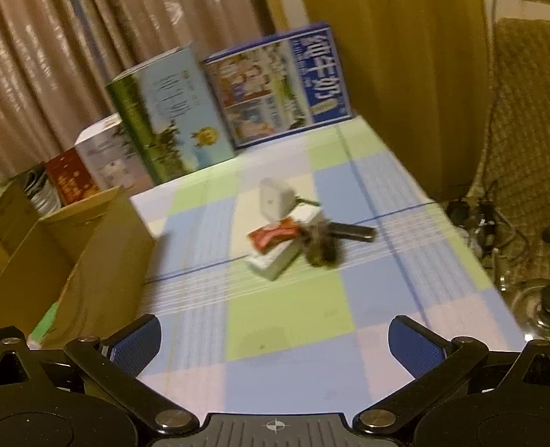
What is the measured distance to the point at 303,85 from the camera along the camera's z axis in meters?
0.727

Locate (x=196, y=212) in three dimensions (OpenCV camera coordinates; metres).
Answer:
(-0.150, -0.021, 0.655)

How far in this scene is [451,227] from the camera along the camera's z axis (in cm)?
43.2

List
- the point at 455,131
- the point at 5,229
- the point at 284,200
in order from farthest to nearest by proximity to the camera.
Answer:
1. the point at 5,229
2. the point at 455,131
3. the point at 284,200

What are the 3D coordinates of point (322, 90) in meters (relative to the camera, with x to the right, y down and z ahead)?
(0.105, -0.298, 0.734)

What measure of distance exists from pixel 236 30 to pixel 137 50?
48.1 cm

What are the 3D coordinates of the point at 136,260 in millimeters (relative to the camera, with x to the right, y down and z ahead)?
(-225, 59, 530)

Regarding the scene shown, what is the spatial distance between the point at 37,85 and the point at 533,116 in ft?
6.692

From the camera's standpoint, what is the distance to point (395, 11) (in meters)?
0.718

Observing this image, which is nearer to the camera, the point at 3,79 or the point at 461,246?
the point at 461,246

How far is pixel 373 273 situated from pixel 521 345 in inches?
8.02

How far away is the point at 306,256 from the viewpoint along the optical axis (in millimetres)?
452

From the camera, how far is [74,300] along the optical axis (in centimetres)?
35.7

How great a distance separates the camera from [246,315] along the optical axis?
428mm

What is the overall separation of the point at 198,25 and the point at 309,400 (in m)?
1.583

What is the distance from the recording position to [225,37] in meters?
1.480

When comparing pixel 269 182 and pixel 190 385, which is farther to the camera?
pixel 269 182

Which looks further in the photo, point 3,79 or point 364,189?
point 3,79

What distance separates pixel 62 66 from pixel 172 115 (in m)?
1.234

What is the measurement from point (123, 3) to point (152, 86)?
3.428ft

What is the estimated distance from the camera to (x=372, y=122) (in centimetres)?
89.1

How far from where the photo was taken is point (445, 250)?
0.406m

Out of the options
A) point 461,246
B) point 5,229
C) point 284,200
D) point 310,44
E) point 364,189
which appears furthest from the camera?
point 5,229
